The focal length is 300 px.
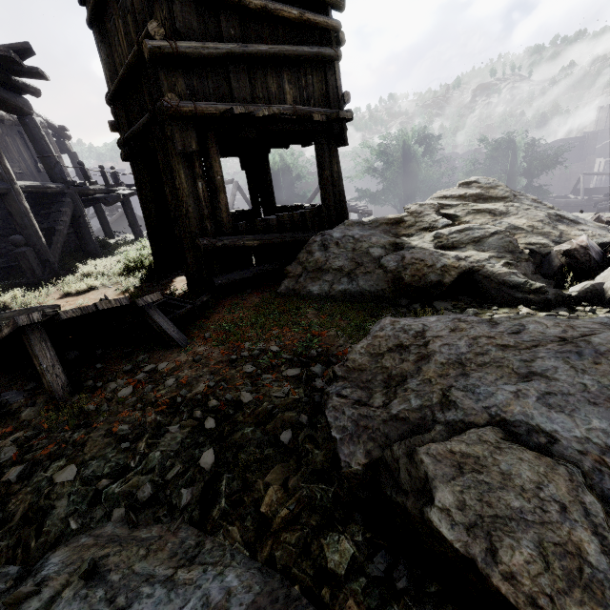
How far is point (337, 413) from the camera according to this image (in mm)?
1761

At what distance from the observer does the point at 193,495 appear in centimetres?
200

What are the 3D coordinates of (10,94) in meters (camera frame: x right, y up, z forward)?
(-7.53, 5.36, 7.79)

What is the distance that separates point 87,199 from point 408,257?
494 inches

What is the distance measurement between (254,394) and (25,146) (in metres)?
14.7

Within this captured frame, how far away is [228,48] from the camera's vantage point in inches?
184

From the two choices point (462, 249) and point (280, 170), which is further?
point (280, 170)

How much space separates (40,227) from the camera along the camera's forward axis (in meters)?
11.1

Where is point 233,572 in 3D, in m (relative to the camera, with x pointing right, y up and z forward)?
(-0.38, -1.41, 1.61)

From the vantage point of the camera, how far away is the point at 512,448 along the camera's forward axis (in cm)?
122

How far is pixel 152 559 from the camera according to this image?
1.72 m

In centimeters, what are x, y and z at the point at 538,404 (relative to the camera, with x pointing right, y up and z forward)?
(104, -44, 135)

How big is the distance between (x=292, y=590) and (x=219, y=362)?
7.01 feet

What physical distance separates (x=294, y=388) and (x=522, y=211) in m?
5.04

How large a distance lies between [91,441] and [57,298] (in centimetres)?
539

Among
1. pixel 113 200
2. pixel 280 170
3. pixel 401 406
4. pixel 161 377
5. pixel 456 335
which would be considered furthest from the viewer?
pixel 280 170

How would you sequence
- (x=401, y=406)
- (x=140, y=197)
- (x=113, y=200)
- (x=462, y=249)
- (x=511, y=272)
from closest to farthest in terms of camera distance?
(x=401, y=406) < (x=511, y=272) < (x=462, y=249) < (x=140, y=197) < (x=113, y=200)

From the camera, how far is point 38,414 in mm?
2891

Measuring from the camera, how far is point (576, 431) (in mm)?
1236

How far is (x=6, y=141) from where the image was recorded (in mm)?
10438

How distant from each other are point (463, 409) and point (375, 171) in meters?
37.4

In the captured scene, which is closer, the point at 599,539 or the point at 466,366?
the point at 599,539

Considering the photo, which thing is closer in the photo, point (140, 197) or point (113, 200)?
point (140, 197)
